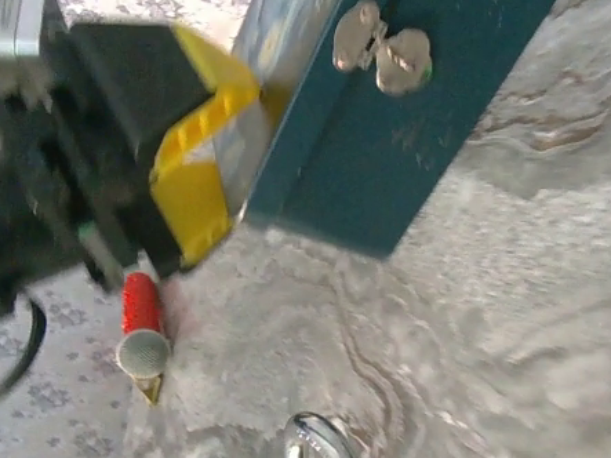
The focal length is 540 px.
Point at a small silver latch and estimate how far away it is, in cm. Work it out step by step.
Position in the image: (403, 55)
Opposite edges: (339, 24), (426, 79)
Apparent span = √((426 − 339)² + (79 − 24)²) = 103 px
Actual span ≈ 3.4 cm
Distance from the camera = focal length × actual span ÷ apparent span = 540 × 3.4 ÷ 103 = 17.8 cm
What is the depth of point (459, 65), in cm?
18.1
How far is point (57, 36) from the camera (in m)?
0.193
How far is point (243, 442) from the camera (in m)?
0.352
